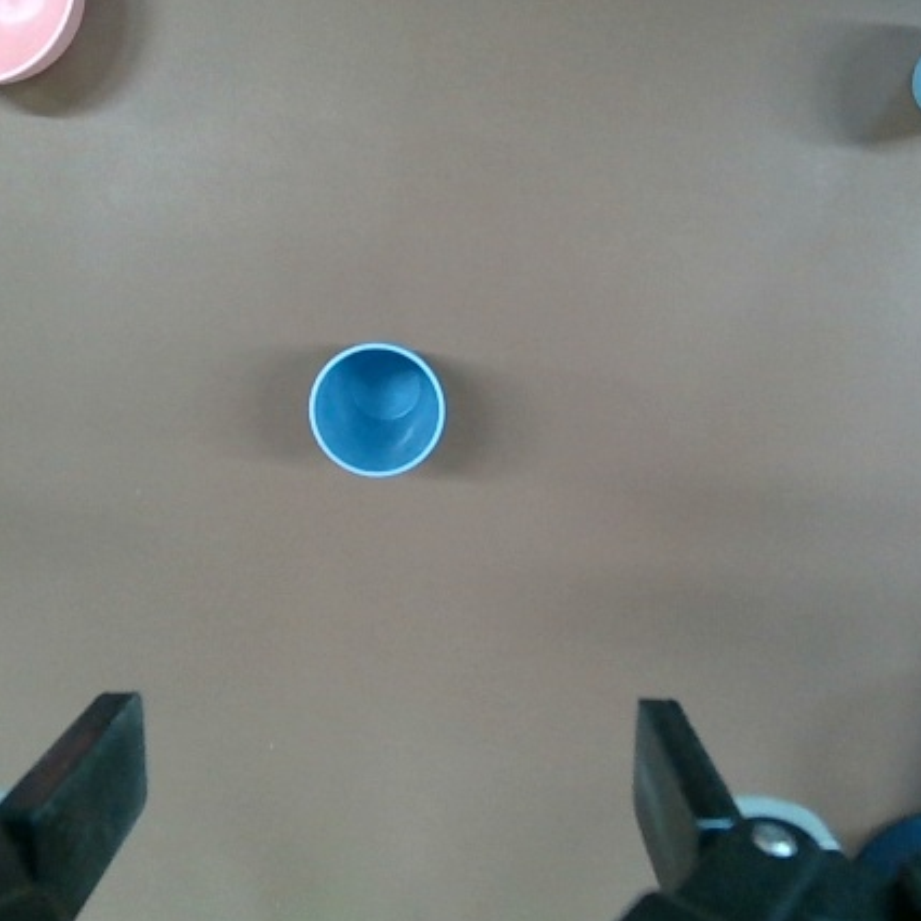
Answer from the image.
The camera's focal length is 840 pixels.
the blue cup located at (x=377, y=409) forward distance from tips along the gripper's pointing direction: 17.1 in
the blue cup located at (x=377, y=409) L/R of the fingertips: left
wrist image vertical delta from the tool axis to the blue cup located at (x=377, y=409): up 0.5 in
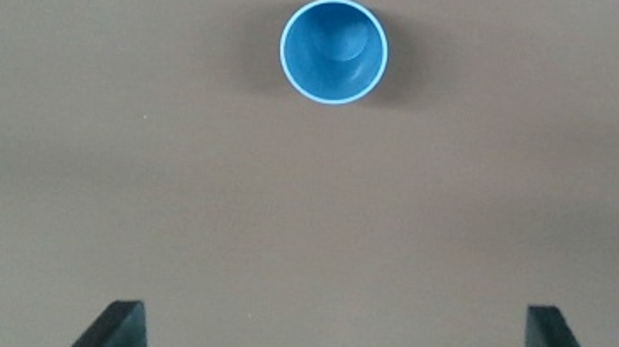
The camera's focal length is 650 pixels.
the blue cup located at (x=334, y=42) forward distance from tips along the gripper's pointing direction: 16.7 in
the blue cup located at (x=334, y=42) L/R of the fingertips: left
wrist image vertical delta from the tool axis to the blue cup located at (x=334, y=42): up 2.0 in
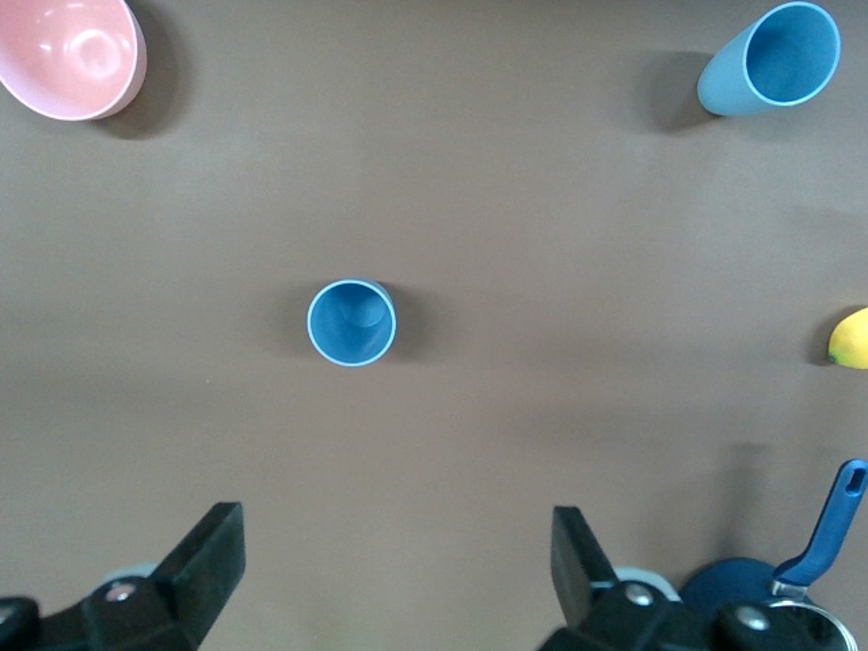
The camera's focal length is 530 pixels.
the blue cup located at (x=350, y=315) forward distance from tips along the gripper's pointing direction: 16.4 in
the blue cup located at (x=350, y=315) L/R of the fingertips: left
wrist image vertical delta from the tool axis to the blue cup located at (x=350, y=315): up 1.0 in
